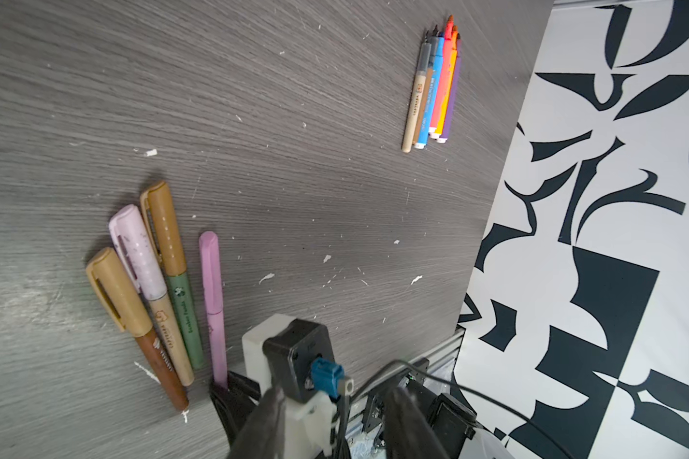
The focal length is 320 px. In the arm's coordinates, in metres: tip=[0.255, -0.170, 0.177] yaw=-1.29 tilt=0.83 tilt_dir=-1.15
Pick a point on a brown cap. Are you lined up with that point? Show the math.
Brown cap: at (110, 281)
Spot straight below the gripper: (140, 251)
Offset right in the image ≈ -0.018 m
Offset up in the image ≈ -0.011 m
Image right, in the arm's axes = (cos(yaw), sin(yaw)) = (cos(-1.29), sin(-1.29)) = (0.277, -0.961)
Image up, in the arm's axes = (-sin(yaw), cos(yaw)) = (0.961, 0.277)
Move = offset right · image right + offset up · image up = -0.018 · (0.277, -0.961) + (-0.011) · (0.961, 0.277) = (-0.016, 0.014) m
New position = tip + move = (0.255, -0.170) + (-0.016, 0.014) = (0.239, -0.156) m
Length of the move = √((-0.016)² + 0.014²) = 0.021 m
Lined up (within 0.02 m)? 0.021 ≥ 0.02, so no
